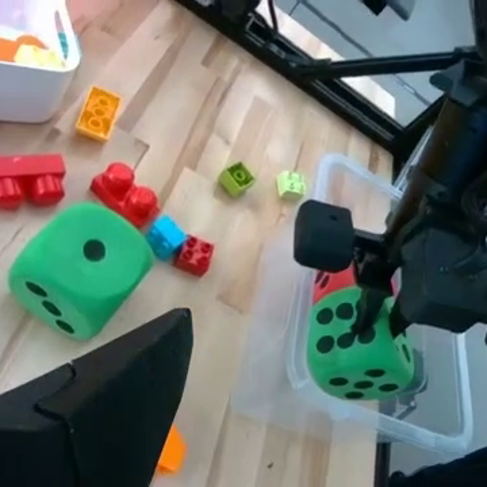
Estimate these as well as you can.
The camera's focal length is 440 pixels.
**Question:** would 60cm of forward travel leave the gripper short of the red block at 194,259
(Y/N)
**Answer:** N

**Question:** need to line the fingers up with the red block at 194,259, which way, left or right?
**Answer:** That's left.

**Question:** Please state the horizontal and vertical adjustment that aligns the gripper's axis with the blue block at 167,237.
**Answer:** In gripper coordinates, pointing the fingers straight at the blue block at 167,237 calls for a shift of 14.1cm left and 7.9cm down.

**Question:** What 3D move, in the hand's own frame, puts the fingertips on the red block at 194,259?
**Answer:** The TCP reaches the red block at 194,259 after a tool-frame translation of 12.0cm left, 10.6cm down and 31.5cm forward.

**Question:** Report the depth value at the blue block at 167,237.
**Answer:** About 42.2cm.

